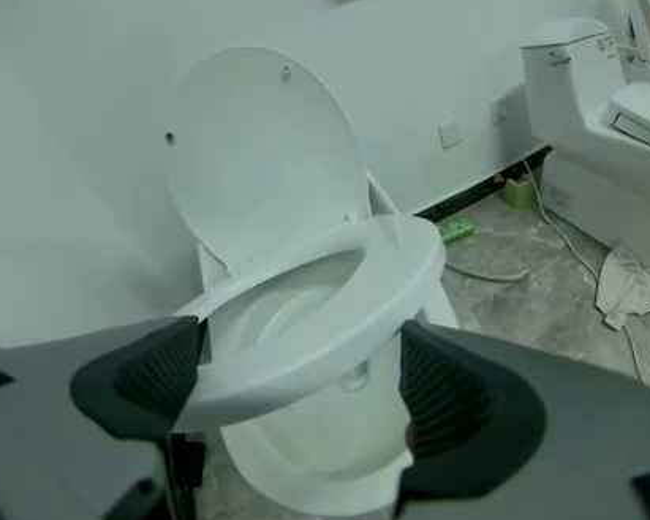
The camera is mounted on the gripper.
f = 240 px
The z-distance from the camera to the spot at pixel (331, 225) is 46.2cm.
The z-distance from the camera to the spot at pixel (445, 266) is 81.3cm.
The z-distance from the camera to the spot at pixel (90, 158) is 54.4cm.
